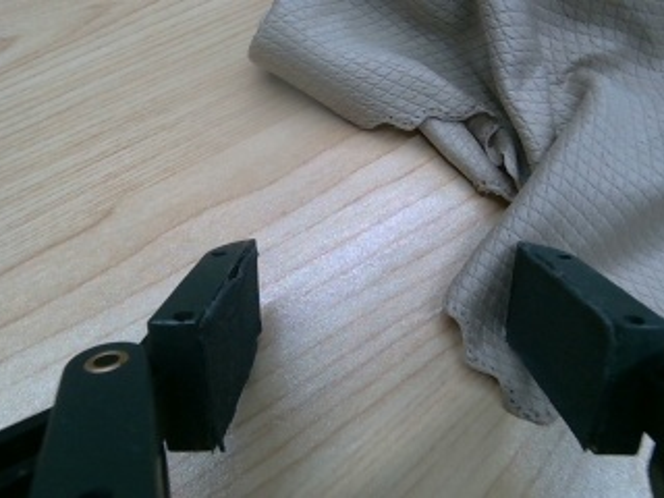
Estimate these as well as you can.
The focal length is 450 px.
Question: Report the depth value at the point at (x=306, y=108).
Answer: 5.7in.

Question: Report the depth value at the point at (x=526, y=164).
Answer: 4.5in.

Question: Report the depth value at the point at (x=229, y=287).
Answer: 3.0in.

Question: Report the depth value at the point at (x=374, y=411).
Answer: 3.8in.

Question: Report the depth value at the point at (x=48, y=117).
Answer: 5.6in.

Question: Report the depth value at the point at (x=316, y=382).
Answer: 4.0in.

